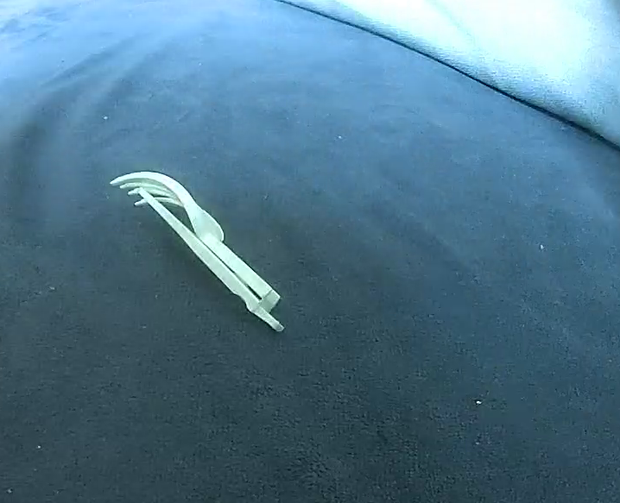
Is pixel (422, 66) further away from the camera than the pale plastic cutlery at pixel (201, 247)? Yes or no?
yes
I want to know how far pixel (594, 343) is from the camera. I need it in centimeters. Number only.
14.1
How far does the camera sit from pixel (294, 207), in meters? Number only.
0.174
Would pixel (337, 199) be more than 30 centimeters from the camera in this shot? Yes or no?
no
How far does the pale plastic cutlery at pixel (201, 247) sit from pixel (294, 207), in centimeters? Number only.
3.9
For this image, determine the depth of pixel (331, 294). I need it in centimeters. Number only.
14.3
